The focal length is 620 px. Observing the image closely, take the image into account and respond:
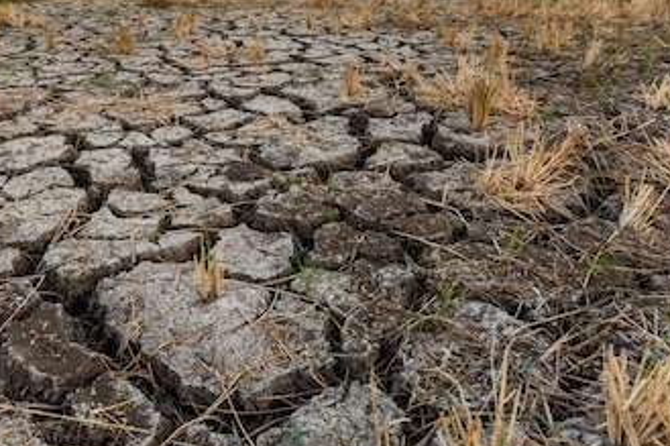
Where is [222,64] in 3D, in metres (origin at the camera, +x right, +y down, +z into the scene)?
(-0.80, -1.13, 4.27)

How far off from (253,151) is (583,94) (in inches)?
78.5

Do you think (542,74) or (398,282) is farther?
(542,74)

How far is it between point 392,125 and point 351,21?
3348 millimetres

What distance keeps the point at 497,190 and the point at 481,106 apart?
82 cm

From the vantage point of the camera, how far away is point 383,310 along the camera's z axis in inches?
63.4

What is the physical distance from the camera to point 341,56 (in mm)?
4621

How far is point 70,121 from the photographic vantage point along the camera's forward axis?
2.92 meters

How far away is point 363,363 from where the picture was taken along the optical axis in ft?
4.73

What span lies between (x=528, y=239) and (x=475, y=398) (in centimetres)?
76

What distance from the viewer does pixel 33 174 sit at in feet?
7.58

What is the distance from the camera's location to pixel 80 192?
2179 millimetres

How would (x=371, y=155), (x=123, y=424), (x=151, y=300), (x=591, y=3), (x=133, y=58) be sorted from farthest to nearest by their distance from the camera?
(x=591, y=3) → (x=133, y=58) → (x=371, y=155) → (x=151, y=300) → (x=123, y=424)

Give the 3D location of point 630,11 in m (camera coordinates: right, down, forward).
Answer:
(3.01, -2.20, 6.58)

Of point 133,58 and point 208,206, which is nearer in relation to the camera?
point 208,206

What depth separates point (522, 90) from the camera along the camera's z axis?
11.4ft

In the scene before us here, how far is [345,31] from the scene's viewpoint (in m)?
5.72

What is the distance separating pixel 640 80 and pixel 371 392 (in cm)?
329

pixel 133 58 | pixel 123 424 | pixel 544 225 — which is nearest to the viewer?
pixel 123 424

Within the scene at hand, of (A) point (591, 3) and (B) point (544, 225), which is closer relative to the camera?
(B) point (544, 225)

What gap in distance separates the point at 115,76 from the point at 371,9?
11.7 feet

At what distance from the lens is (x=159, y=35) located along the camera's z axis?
5.53m

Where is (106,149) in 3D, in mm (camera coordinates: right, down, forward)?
(-992, -316, 2585)
